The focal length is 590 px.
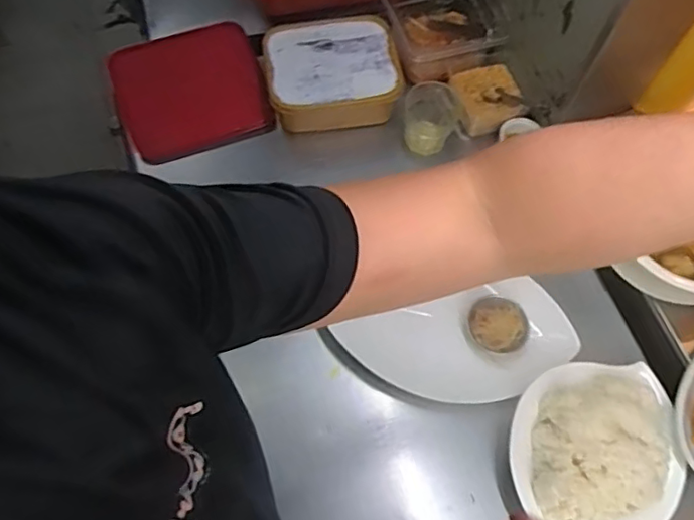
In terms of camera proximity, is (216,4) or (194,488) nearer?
(194,488)

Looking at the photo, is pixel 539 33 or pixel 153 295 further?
pixel 539 33

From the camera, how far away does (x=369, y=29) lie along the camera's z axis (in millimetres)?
864

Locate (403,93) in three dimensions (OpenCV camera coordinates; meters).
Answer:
(0.080, -0.237, 0.828)

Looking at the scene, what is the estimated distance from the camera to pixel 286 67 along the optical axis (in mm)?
835

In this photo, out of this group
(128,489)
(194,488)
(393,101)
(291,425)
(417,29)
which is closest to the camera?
(128,489)

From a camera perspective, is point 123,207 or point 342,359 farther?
point 342,359

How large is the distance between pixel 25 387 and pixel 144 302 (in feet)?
0.159

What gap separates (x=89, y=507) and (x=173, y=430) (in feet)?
0.227

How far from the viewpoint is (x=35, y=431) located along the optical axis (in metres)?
0.201

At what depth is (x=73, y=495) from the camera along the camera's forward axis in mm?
209

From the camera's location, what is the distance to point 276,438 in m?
0.717

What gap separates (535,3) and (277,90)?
36.9 centimetres

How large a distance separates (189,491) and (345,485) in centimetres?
47.0

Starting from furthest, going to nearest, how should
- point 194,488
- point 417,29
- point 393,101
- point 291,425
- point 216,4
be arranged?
point 216,4
point 417,29
point 393,101
point 291,425
point 194,488

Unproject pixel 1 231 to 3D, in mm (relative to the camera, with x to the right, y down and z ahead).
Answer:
(-121, -10, 209)

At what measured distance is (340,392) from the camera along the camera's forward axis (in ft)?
2.376

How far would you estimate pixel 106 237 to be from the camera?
0.226 meters

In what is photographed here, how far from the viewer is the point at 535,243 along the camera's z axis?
308 millimetres

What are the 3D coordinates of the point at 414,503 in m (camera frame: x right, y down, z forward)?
(0.080, 0.289, 0.700)

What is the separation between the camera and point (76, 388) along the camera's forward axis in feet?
0.689

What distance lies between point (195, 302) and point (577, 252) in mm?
197

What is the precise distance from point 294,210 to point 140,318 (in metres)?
0.088
